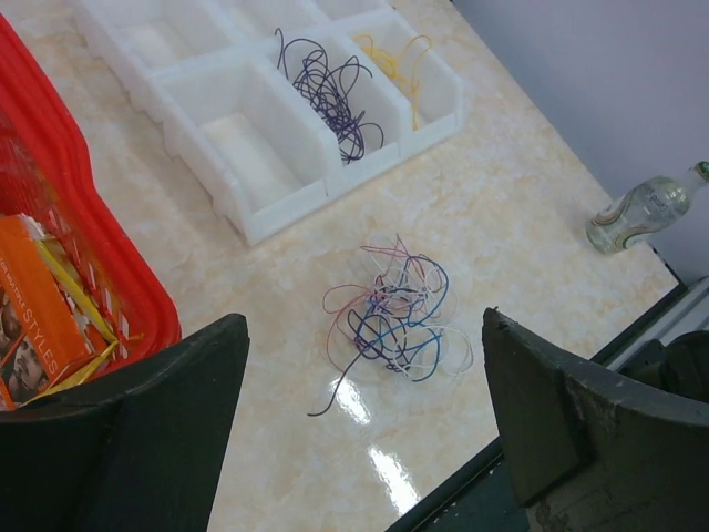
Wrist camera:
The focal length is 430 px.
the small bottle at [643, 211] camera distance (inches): 22.1
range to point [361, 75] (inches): 20.6
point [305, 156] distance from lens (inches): 18.8
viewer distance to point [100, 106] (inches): 18.5
